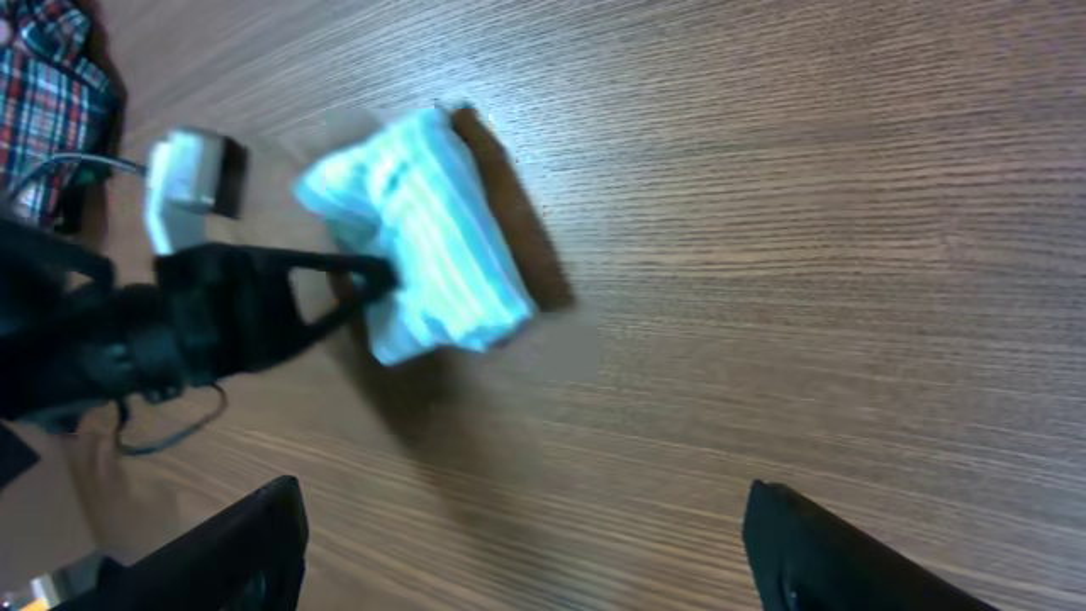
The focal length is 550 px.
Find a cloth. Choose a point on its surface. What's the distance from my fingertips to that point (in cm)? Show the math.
Where the fingertips would meet: at (536, 506), depth ≈ 9.5 cm
Cloth: at (394, 189), depth ≈ 28.6 cm
Forward = object depth − fingertip depth = 28.6 − 9.5 = 19.1 cm
Right of the fingertips ≈ -7.4 cm
Down from the fingertips ≈ -9.4 cm
Distance = √(forward² + right² + down²) = √(19.1² + (-7.4)² + (-9.4)²) = 22.5 cm
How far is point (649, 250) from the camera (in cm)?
24.9
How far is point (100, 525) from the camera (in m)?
0.78
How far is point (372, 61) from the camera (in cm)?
30.5
